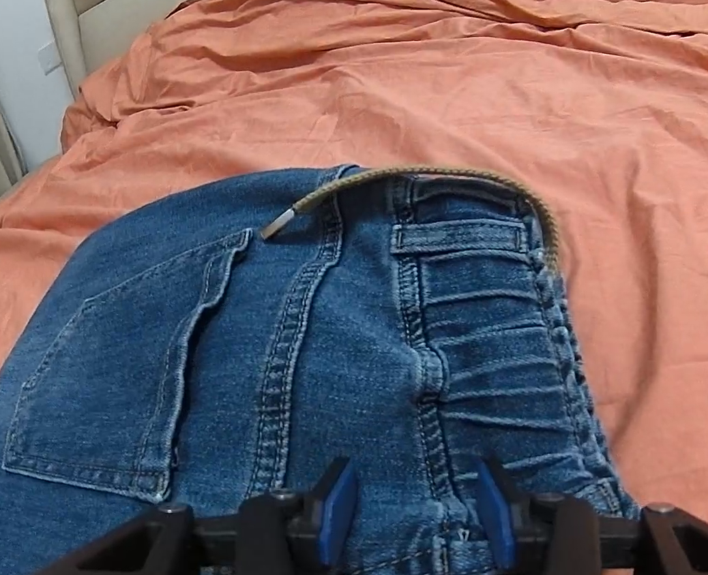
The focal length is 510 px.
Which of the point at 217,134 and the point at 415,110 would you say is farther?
the point at 217,134

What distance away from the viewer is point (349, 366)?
16.7 cm

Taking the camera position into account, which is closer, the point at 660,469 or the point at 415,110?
the point at 660,469

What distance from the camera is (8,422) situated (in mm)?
215

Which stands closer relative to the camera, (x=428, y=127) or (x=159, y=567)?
(x=159, y=567)

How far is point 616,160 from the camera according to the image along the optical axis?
0.902 ft

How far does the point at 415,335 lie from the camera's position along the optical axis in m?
0.171

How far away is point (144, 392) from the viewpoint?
19.6 cm

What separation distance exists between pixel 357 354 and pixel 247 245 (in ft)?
0.311

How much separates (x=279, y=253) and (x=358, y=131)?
229mm

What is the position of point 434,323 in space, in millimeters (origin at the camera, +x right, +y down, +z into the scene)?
(27, 12, 172)

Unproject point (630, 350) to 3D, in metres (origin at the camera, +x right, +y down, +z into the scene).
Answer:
(0.102, 0.021, 0.167)

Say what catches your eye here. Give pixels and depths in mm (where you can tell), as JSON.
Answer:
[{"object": "orange duvet", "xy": [700, 202], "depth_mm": 221}, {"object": "braided drawstring", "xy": [424, 171]}, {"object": "jeans", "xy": [290, 360], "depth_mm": 175}]

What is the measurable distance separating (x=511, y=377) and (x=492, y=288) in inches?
1.43

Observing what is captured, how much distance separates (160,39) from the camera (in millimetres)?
853

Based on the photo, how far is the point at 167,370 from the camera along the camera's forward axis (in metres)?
0.197

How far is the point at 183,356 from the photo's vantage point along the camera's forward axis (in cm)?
19.8

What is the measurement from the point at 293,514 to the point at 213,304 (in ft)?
0.453
